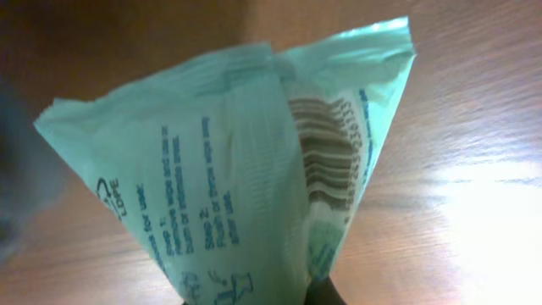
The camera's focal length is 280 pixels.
Which object, the surface at (x=445, y=291) or the surface at (x=349, y=46), has more distance to the camera?

the surface at (x=349, y=46)

Which object, the surface at (x=47, y=53) or the surface at (x=325, y=26), has more distance to the camera?

the surface at (x=47, y=53)

Which object, the surface at (x=450, y=74) or the surface at (x=359, y=230), has more distance to the camera?

the surface at (x=359, y=230)

What's the distance from my viewpoint to the surface at (x=353, y=263)? Use cm.

16.6 cm

